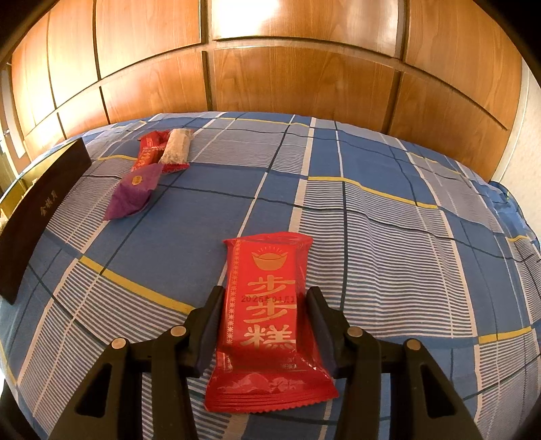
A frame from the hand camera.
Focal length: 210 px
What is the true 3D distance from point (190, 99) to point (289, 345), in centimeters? 50.9 centimeters
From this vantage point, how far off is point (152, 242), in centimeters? 14.7 centimeters
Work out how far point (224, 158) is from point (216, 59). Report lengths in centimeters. 29.2 centimeters
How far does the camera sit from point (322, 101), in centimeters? 34.0 centimeters
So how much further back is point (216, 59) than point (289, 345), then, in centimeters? 22.0 centimeters
